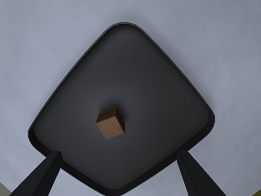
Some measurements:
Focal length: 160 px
[INFO] the cube at 111,123 depth from viewpoint: 19 cm
[INFO] the tray at 141,106 depth from viewpoint: 22 cm
[INFO] the spot at 44,16 depth from viewpoint: 17 cm
[INFO] the spot at 98,38 depth from viewpoint: 17 cm
[INFO] the spot at 229,31 depth from viewpoint: 18 cm
[INFO] the spot at 153,107 depth from viewpoint: 22 cm
[INFO] the spot at 3,142 camera depth: 24 cm
[INFO] the spot at 41,49 depth (from camera): 19 cm
